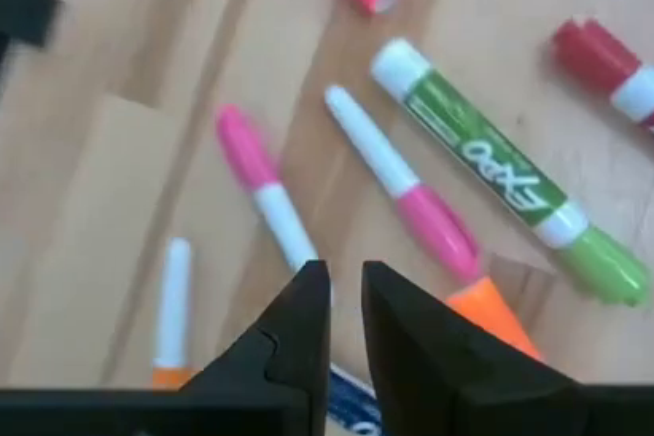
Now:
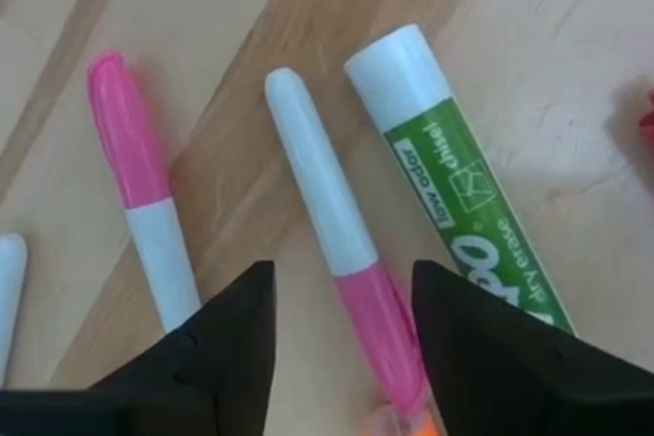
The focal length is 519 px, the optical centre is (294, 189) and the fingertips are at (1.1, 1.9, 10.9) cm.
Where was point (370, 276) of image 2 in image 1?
[417, 194]
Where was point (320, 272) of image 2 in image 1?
[385, 200]
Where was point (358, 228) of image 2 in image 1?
[403, 166]
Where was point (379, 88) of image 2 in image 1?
[392, 74]
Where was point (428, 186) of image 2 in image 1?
[437, 121]
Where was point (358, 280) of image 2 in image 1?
[410, 198]
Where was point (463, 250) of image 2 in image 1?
[470, 152]
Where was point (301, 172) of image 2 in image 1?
[358, 141]
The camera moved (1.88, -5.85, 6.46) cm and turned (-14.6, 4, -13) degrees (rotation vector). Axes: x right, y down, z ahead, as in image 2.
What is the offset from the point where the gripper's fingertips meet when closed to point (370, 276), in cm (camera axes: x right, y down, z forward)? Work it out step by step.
Match in image 1: (417, 194)
Lens distortion: small
Corrected for the turn = (417, 194) rotated by (14.6, -4, 13) degrees = (393, 85)
Shift in y = 85 - 276 = -191 px
Pixels from centre = 85 - 189 = -104 px
Depth = (focal length × move down - pixels from centre × move ahead) / shift = (519 × (-5.85) - (-104) × 6.46) / (-191) = (-3036.15 - (-671.84)) / (-191) = -2364.31 / (-191) = 12.4 cm
Right of the camera = (x - centre x) × depth / focal length = (370 - 294) × 12.4 / 519 = 1.8 cm
Down from the camera = (y - centre y) × depth / focal length = (276 - 189) × 12.4 / 519 = 2.1 cm
From the fingertips = (right, down, depth) - fingertips = (1.8, 2.1, 12.4) - (1.1, 1.9, 10.9) = (0.7, 0.2, 1.5) cm
Between the fingers? maybe
